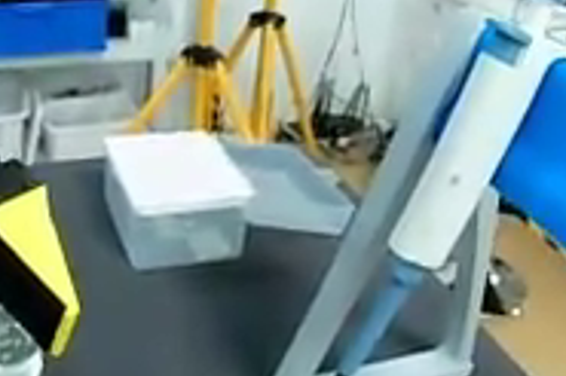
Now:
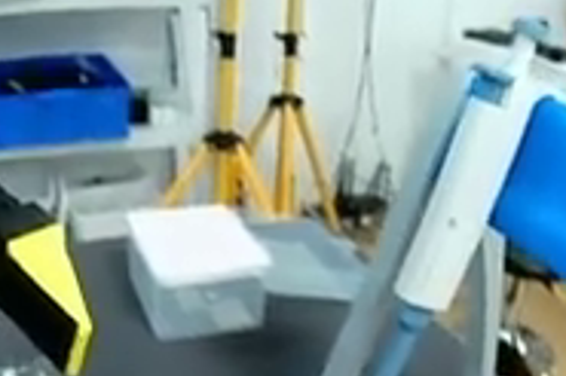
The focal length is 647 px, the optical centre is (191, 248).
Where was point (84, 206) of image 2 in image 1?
[58, 118]
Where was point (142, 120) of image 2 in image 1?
[120, 33]
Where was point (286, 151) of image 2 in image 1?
[265, 68]
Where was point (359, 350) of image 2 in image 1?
[345, 293]
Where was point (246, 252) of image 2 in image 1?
[227, 181]
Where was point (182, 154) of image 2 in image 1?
[159, 67]
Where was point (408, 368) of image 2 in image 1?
[397, 319]
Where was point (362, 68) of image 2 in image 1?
out of view
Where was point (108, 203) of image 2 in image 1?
[83, 115]
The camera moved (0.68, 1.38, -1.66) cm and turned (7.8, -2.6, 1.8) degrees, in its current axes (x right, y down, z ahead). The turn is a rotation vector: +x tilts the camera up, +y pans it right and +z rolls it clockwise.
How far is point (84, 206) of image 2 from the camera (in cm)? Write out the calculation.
Same point in image 1: (58, 118)
Lens distortion: small
With the camera's turn undone = (58, 118) rotated by (-7.8, 2.6, -1.8) degrees = (88, 212)
Shift in y = 212 - 206 = 6 px, too small to triangulate
Depth by eye ~ 209.3 cm
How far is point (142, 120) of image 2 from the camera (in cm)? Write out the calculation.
Same point in image 1: (120, 33)
Lens distortion: too large to triangulate
Depth by eye ~ 196.4 cm
